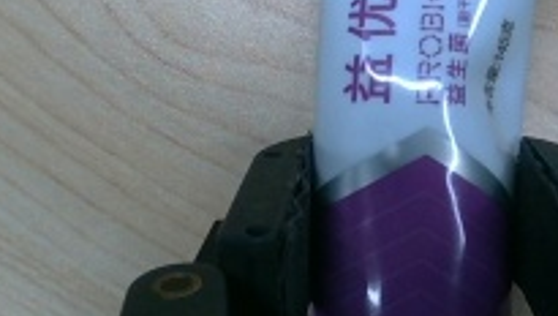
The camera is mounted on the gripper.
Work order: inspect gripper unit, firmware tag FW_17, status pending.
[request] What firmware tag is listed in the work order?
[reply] FW_17
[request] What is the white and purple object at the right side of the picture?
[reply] A toothpaste tube
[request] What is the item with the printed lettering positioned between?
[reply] The two black gripper jaws
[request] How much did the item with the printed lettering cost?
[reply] Can't tell from the photo
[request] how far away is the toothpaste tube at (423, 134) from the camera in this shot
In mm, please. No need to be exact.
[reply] 77
